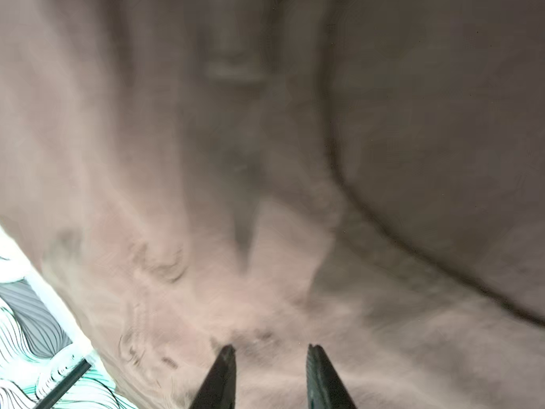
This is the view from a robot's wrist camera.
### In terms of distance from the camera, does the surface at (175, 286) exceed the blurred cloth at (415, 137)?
yep

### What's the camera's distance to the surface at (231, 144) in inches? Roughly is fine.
3

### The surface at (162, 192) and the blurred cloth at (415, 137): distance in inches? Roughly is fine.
4

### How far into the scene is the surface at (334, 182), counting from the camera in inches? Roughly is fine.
3

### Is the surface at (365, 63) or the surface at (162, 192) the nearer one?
surface at (365, 63)

